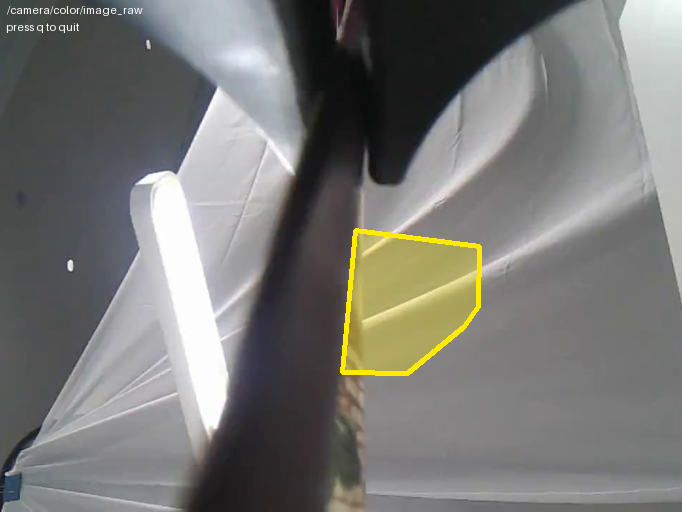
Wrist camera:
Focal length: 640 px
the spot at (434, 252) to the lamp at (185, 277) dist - 104.8 cm
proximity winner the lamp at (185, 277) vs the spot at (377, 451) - the lamp at (185, 277)
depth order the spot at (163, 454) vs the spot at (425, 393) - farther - the spot at (163, 454)
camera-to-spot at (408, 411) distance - 110.2 cm
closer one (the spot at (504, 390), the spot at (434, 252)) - the spot at (504, 390)
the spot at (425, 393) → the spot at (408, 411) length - 4.4 cm
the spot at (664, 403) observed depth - 97.7 cm
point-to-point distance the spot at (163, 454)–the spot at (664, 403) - 93.4 cm
